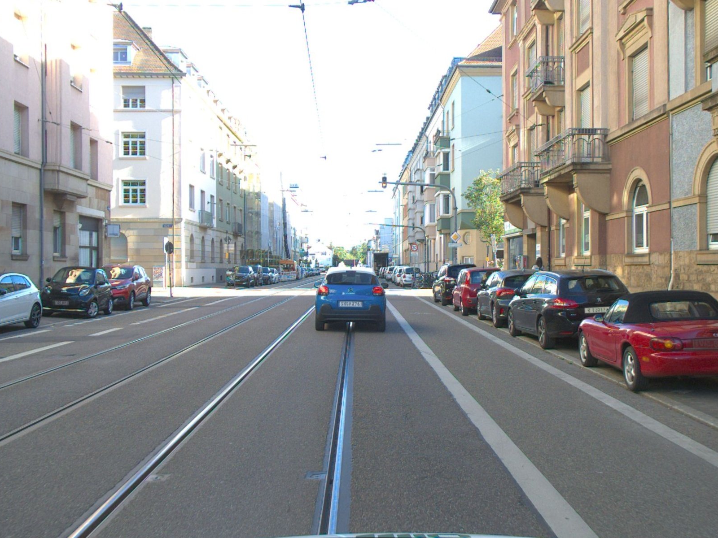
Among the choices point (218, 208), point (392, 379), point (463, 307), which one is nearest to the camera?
point (392, 379)

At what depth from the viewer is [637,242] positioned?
19601mm

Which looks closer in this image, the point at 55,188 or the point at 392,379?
the point at 392,379

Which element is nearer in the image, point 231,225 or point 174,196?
point 174,196

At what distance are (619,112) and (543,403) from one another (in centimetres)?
1454

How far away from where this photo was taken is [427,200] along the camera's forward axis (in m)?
69.2

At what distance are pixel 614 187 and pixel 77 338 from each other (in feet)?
49.8

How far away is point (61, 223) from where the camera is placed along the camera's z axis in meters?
31.2

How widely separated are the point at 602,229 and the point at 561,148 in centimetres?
622

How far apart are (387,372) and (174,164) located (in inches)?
1752

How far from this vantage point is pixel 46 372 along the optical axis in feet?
35.1

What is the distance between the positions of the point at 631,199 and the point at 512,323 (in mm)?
5819

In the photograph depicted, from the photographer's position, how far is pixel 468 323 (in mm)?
19951

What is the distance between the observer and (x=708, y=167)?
15579 mm

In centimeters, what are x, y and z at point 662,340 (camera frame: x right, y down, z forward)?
(367, 82, 869)

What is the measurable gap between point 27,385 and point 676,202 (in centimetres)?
1430

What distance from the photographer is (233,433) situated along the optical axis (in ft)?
22.0

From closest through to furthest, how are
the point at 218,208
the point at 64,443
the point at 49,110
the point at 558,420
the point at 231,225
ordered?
the point at 64,443, the point at 558,420, the point at 49,110, the point at 218,208, the point at 231,225

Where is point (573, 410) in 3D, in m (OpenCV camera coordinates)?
(2.42, 1.52, 8.13)

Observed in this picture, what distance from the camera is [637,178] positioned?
19.6 meters

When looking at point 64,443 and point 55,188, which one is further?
point 55,188

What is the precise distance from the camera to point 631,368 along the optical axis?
977cm

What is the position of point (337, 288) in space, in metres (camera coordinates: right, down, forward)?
(-0.48, 0.42, 16.54)
